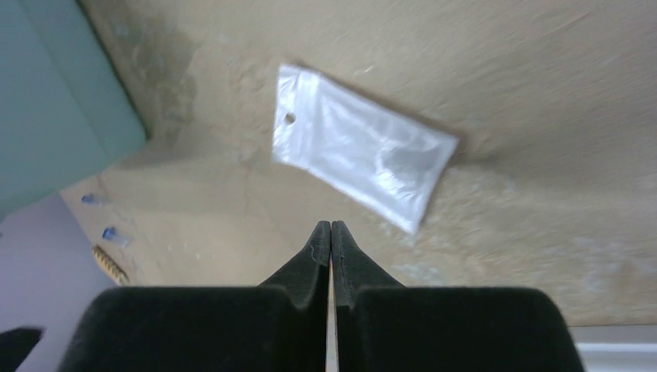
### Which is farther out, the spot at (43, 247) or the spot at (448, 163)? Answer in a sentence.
Comparing how far the spot at (43, 247) and the spot at (448, 163) are from the camera, the farther is the spot at (43, 247).

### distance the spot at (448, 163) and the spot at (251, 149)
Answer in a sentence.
In the real scene, the spot at (448, 163) and the spot at (251, 149) are separated by 0.134 m, point to point.

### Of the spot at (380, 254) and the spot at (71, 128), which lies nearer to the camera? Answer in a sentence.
The nearer to the camera, of the spot at (380, 254) and the spot at (71, 128), is the spot at (380, 254).

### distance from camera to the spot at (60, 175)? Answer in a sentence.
In camera coordinates, the spot at (60, 175) has a depth of 0.251 m.

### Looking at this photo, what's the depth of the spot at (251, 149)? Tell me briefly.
The spot at (251, 149) is at a depth of 0.230 m.

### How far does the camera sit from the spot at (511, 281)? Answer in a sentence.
The spot at (511, 281) appears at a camera distance of 0.161 m.

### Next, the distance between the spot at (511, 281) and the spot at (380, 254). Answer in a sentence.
Measured in 3D, the distance from the spot at (511, 281) to the spot at (380, 254) is 0.073 m.

